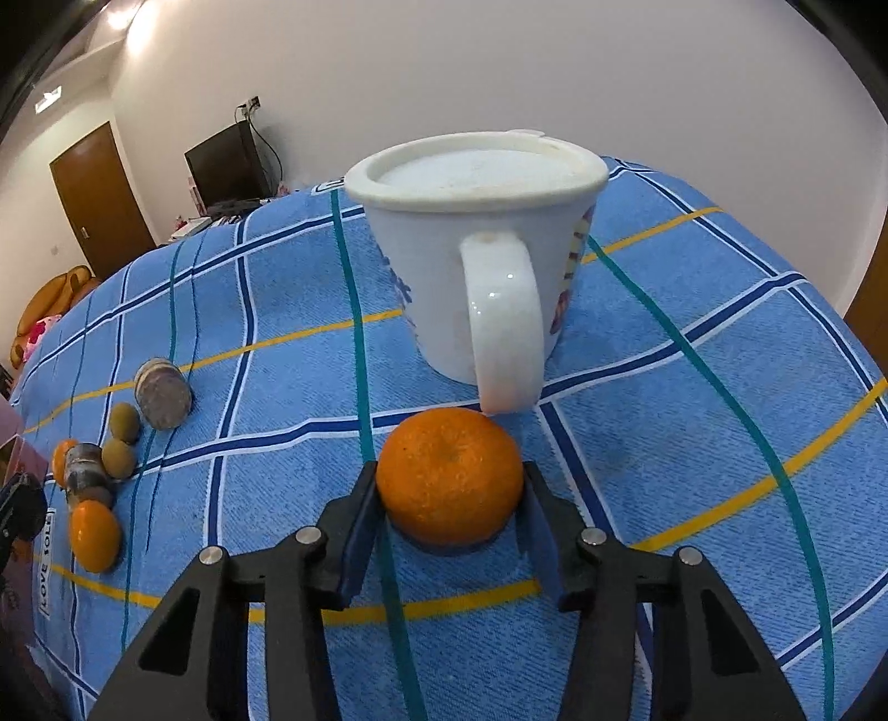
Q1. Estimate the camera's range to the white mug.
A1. About 86 millimetres

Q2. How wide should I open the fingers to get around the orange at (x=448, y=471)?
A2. About 45 millimetres

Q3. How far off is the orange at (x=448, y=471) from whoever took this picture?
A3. About 93 millimetres

